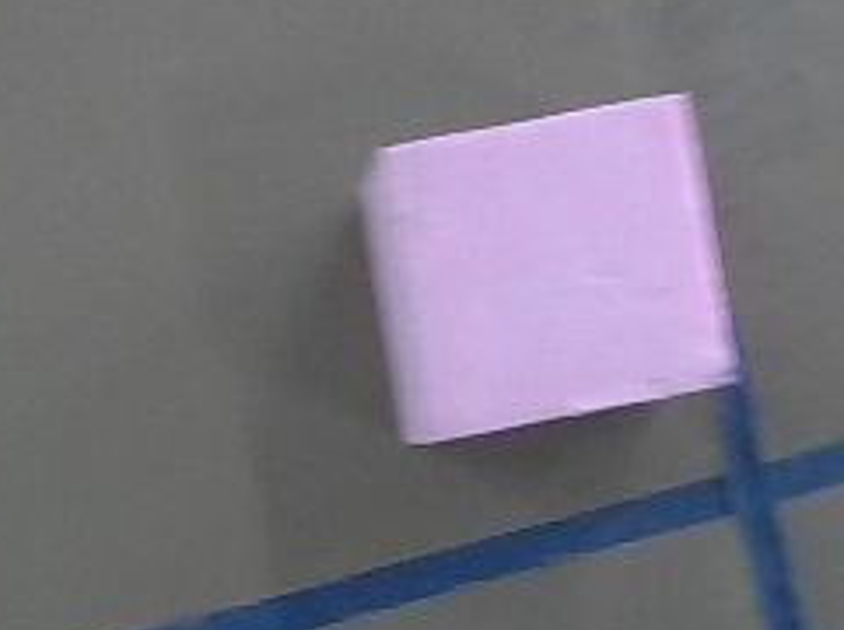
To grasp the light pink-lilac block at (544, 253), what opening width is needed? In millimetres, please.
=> 69
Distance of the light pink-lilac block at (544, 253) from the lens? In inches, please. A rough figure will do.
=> 13
